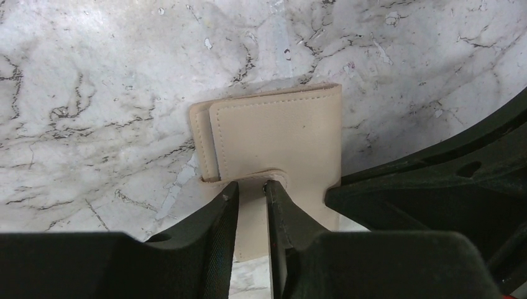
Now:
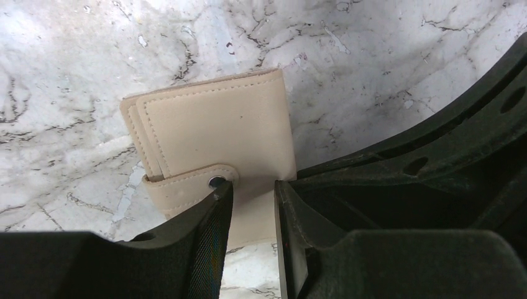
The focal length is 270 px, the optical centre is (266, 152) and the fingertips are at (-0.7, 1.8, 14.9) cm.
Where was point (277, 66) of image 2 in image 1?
[328, 74]
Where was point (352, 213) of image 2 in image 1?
[398, 215]
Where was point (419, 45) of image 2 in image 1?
[453, 59]
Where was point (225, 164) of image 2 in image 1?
[281, 170]
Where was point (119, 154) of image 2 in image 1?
[171, 152]
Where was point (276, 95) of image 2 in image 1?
[336, 108]
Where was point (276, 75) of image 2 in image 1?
[338, 89]
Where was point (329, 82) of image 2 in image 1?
[372, 90]
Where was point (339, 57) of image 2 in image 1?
[383, 67]
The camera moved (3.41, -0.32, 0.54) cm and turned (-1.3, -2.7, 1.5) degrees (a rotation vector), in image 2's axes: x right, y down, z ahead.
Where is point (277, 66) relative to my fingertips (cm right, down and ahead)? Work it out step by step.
Same point in image 1: (328, 74)
Lens distortion: small
With the camera's turn undone = (328, 74) rotated by (1.3, 2.7, -1.5) degrees = (340, 65)
Shift in x = 340 - 277 = 63 px
Pixels from centre = 340 - 266 = 74 px
Depth = (focal length * move right - pixels from centre * move ahead) / shift = (270 * 3.41 - 74 * 0.54) / 63 = (920.7 - 39.96) / 63 = 880.74 / 63 = 14.0 cm
Right of the camera = (x - centre x) * depth / focal length = (277 - 266) * 14.0 / 270 = 0.6 cm
Down from the camera = (y - centre y) * depth / focal length = (66 - 152) * 14.0 / 270 = -4.5 cm
From the fingertips = (right, down, depth) - fingertips = (0.6, -4.5, 14.0) - (-0.7, 1.8, 14.9) = (1.3, -6.3, -0.9) cm
If I closed now, would that point be between the fingertips? no
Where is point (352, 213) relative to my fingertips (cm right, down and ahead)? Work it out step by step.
Same point in image 1: (398, 215)
Lens distortion: small
With the camera's turn undone = (398, 215) rotated by (1.3, 2.7, -1.5) degrees = (415, 206)
Shift in x = 415 - 352 = 63 px
Pixels from centre = 415 - 266 = 149 px
Depth = (focal length * move right - pixels from centre * move ahead) / shift = (270 * 3.41 - 149 * 0.54) / 63 = (920.7 - 80.46) / 63 = 840.24 / 63 = 13.3 cm
Right of the camera = (x - centre x) * depth / focal length = (352 - 266) * 13.3 / 270 = 4.2 cm
Down from the camera = (y - centre y) * depth / focal length = (213 - 152) * 13.3 / 270 = 3.0 cm
From the fingertips = (right, down, depth) - fingertips = (4.2, 3.0, 13.3) - (-0.7, 1.8, 14.9) = (4.9, 1.2, -1.6) cm
If I closed now, would that point be between the fingertips? maybe
